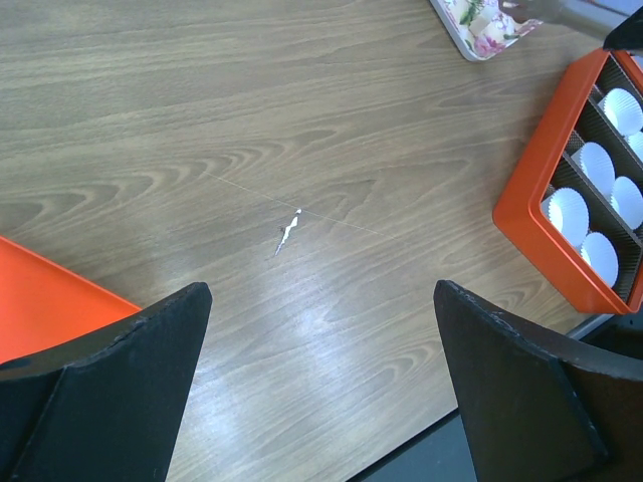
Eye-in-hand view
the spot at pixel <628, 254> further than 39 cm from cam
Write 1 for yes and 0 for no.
1

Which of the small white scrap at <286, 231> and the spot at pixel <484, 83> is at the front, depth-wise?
The small white scrap at <286, 231> is closest.

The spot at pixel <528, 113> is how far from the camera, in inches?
It's 20.3 in away.

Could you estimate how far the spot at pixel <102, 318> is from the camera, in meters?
I'd estimate 0.281 m.

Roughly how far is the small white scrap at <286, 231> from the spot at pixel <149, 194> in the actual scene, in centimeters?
I get 11.7 cm.

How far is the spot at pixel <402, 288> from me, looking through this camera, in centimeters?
Depth: 39.6 cm.

